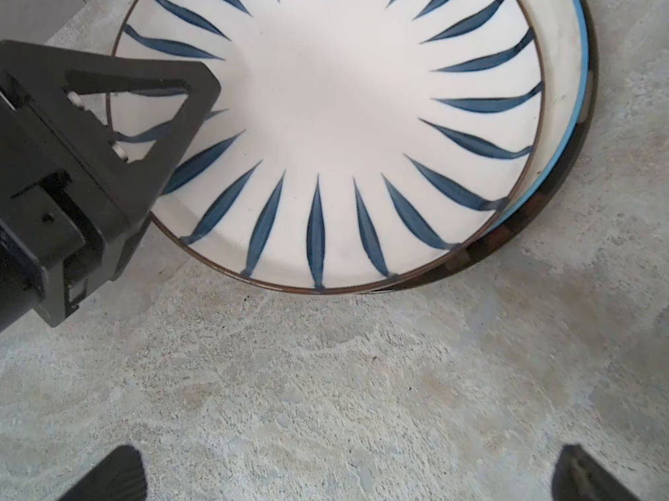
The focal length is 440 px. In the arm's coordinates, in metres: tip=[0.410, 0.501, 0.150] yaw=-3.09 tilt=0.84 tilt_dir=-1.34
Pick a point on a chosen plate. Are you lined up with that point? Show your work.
Chosen plate: at (357, 27)
Where the gripper would land if it went straight down: (393, 425)
Offset right in the image ≈ -0.012 m
Offset up in the image ≈ 0.196 m
Image right, in the arm's axes = (cos(yaw), sin(yaw)) = (cos(-3.09), sin(-3.09)) = (-0.999, -0.052)
Image up, in the arm's axes = (-sin(yaw), cos(yaw)) = (0.052, -0.999)
Move = offset right · image right + offset up · image up = -0.012 · (-0.999, -0.052) + 0.196 · (0.052, -0.999) = (0.022, -0.195) m
New position = tip + move = (0.410, 0.501) + (0.022, -0.195) = (0.432, 0.306) m
Distance to move = √(0.022² + (-0.195)²) = 0.196 m
Lined up (within 0.02 m)? 0.196 ≥ 0.02, so no
